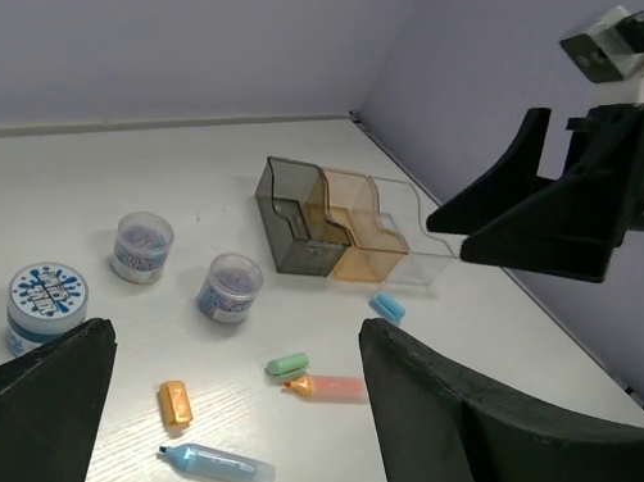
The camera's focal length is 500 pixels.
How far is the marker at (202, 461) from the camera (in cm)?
44.0
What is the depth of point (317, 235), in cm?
66.2
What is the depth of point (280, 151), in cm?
81.7
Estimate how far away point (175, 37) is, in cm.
69.7
